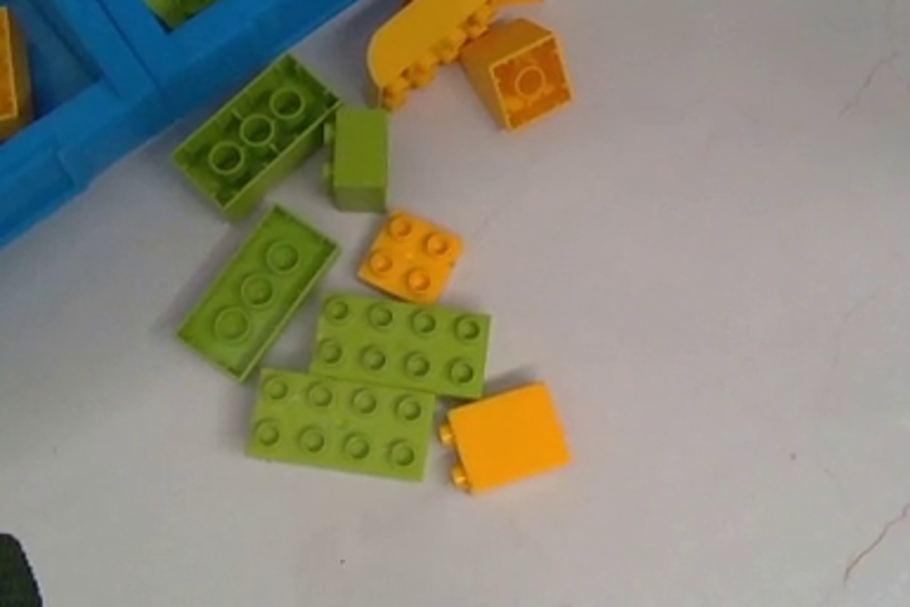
What would the lime brick at (x=313, y=421) measure tip to tip? A rough figure will do.
62 millimeters.
What's the grasp width for the small orange brick at (x=412, y=256)? A rough figure will do.
31 millimeters.
In the real world, how wide is the lime brick at (x=313, y=421)? A rough figure will do.
31 millimeters.
How far back from the lens is the small orange brick at (x=412, y=256)? A rough figure will do.
362 millimeters.
dist the lime brick at (x=313, y=421) to the small orange brick at (x=412, y=256)? A rough figure will do.
74 millimeters.
